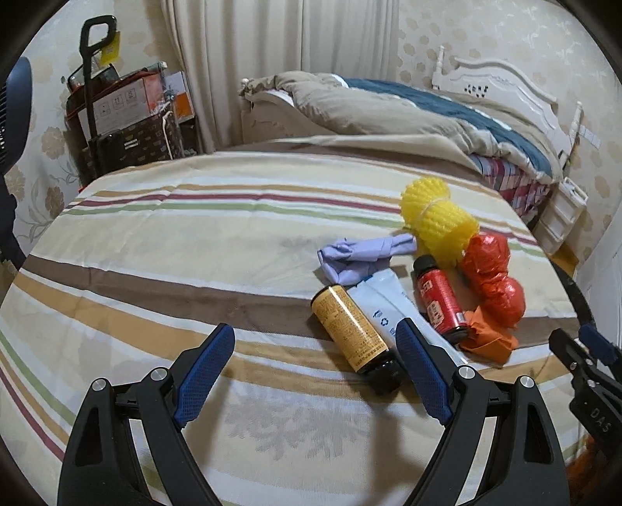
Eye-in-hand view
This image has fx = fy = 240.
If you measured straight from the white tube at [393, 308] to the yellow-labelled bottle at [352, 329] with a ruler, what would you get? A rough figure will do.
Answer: roughly 3 cm
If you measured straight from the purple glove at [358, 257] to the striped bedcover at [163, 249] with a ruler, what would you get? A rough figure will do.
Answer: roughly 17 cm
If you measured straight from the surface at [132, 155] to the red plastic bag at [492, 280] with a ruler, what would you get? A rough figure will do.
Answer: roughly 114 cm
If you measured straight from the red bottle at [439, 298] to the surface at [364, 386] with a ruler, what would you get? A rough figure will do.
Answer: roughly 7 cm
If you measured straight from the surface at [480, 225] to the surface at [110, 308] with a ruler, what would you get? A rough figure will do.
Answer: roughly 38 cm
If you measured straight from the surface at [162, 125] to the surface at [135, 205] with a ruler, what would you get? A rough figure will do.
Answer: roughly 79 cm
